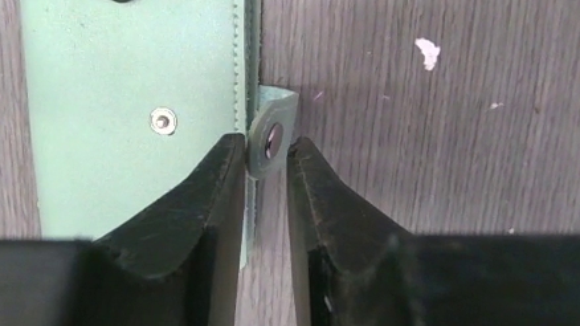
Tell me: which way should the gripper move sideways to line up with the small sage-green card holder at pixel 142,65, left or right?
Left.
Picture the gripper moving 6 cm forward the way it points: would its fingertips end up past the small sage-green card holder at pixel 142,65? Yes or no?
Yes.
